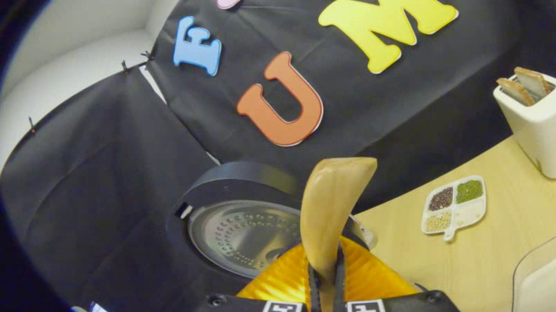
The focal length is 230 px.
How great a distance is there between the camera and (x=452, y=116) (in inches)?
19.18

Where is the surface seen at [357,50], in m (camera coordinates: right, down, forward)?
(0.230, -0.370, 0.577)

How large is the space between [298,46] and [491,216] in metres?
0.78

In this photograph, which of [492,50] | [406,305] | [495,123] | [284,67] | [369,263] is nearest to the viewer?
[406,305]

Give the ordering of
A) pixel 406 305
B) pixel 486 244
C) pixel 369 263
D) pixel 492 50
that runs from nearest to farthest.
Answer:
pixel 406 305 < pixel 369 263 < pixel 486 244 < pixel 492 50

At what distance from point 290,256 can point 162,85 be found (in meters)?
1.20

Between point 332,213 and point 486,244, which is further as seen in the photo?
point 486,244

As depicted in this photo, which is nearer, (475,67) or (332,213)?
(332,213)

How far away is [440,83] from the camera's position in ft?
1.55

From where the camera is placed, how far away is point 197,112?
3.224 feet

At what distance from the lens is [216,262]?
0.28 m

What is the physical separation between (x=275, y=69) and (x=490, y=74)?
710 mm

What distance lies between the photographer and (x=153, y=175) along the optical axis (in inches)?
34.81

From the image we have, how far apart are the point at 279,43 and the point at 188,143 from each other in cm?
66.6

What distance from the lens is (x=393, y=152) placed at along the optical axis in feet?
2.08

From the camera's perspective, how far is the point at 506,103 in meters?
0.25

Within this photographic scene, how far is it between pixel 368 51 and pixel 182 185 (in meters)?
0.93

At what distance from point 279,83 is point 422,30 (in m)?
0.52

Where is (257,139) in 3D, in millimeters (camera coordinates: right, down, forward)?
(-84, -74, 901)

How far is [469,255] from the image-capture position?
9.88 inches

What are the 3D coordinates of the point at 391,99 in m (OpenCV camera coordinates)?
(0.339, -0.197, 0.588)

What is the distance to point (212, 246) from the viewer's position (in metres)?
0.28

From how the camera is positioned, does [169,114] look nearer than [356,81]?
No
